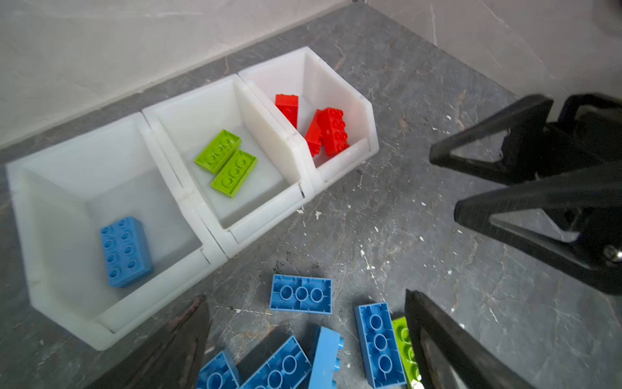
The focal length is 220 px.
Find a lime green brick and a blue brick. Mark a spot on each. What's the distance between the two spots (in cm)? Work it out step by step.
Lime green brick: at (223, 146), depth ~ 31.4 cm
Blue brick: at (299, 293), depth ~ 23.7 cm
Difference in the image plane ~ 19.7 cm
Depth difference = 31.4 - 23.7 = 7.7 cm
Total distance = sqrt(difference in the image plane**2 + depth difference**2) = sqrt(19.7**2 + 7.7**2) = 21.2 cm
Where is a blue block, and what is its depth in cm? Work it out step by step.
Pixel: (376, 334)
Edges: (361, 349), (396, 342)
Size in the image = sqrt((396 - 361)**2 + (349 - 342)**2) = 36 px
Actual size ~ 3.6 cm
Distance from the camera = focal length * actual size / size in the image = 220 * 3.6 / 36 = 22.0 cm
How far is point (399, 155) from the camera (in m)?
0.357
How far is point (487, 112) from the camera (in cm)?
42.8
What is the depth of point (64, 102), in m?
0.340
